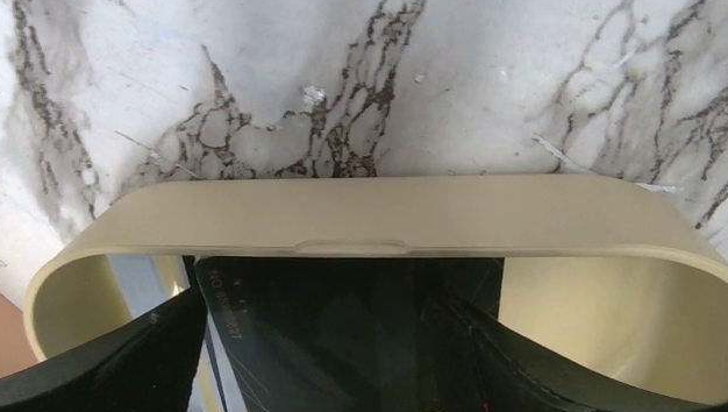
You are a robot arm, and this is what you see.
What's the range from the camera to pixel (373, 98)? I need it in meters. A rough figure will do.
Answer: 0.14 meters or so.
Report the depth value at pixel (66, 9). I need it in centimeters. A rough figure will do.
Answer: I'd say 13 centimeters.
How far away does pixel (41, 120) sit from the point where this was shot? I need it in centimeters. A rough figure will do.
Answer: Roughly 15 centimeters from the viewpoint.
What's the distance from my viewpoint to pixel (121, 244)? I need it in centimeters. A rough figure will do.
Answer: Close to 12 centimeters.
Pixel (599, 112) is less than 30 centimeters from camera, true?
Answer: Yes
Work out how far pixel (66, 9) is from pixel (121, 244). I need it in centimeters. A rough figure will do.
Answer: Approximately 7 centimeters.
